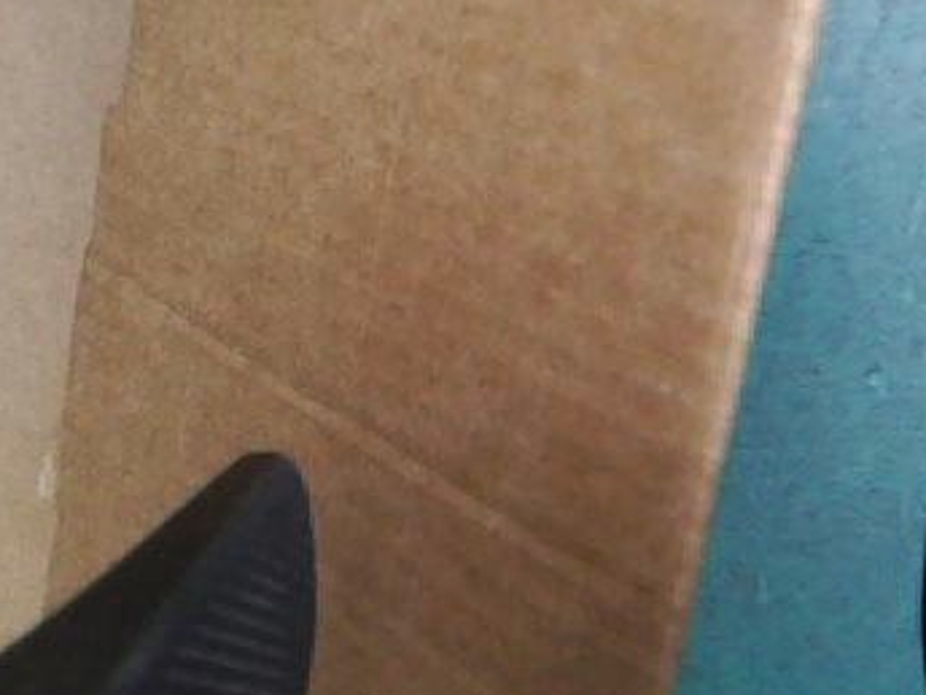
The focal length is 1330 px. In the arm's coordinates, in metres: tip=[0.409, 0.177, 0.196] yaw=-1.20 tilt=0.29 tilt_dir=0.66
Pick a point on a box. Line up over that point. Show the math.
Box: at (464, 98)
Where the gripper would land: (606, 545)
Gap right in the image ≈ -0.016 m
Gap up in the image ≈ 0.041 m
Image right, in the arm's axes = (cos(yaw), sin(yaw)) = (cos(-1.20), sin(-1.20)) = (0.362, -0.932)
Image up, in the arm's axes = (-sin(yaw), cos(yaw)) = (0.932, 0.362)
Move = gap right * image right + gap up * image up = -0.016 * (0.362, -0.932) + 0.041 * (0.932, 0.362) = (0.032, 0.030) m
Target = tip + move = (0.409, 0.177) + (0.032, 0.030) = (0.441, 0.207) m
Length of the move = sqrt(0.032^2 + 0.030^2) = 0.044 m
Lined up to begin with (within 0.02 m)? 0.044 >= 0.02, so no
